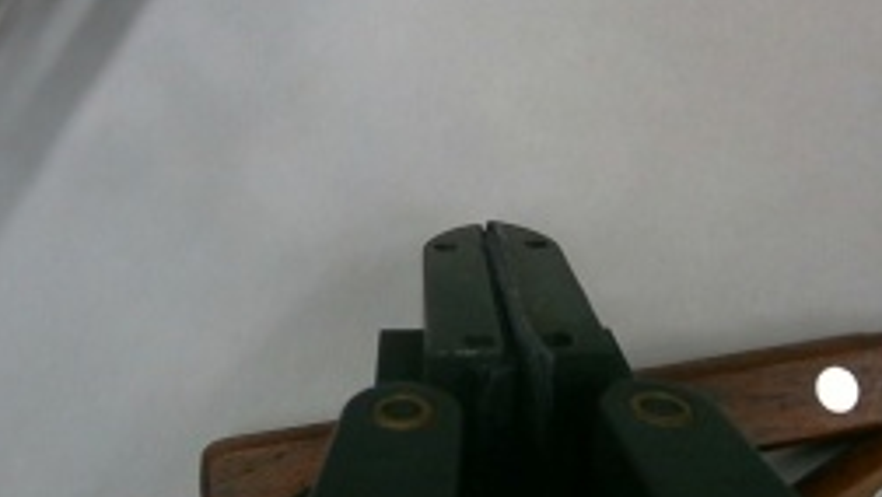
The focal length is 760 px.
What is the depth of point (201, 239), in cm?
11.8
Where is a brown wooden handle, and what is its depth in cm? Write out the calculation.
Position in the image: (761, 383)
Endpoints: (765, 352), (780, 442)
Span in the image = sqrt((780 - 765)**2 + (442 - 352)**2) = 91 px
Real span ~ 1.2 cm
Distance from the camera = focal length * real span / span in the image = 760 * 1.2 / 91 = 10.0 cm
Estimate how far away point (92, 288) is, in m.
0.12
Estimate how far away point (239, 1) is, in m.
0.13
